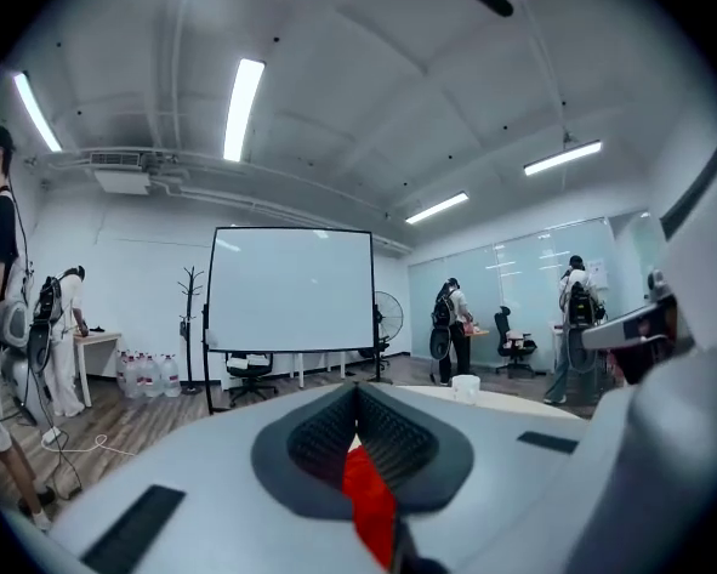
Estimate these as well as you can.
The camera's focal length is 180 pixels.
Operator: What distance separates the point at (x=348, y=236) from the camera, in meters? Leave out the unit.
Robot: 1.357
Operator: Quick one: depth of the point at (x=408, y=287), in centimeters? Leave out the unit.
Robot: 478.6
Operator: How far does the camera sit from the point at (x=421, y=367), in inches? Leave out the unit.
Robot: 135.0
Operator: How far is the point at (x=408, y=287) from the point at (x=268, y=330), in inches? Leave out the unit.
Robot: 163.4
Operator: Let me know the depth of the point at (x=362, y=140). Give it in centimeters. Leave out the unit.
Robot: 242.7
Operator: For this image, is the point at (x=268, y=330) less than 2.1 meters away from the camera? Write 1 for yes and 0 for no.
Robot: 1
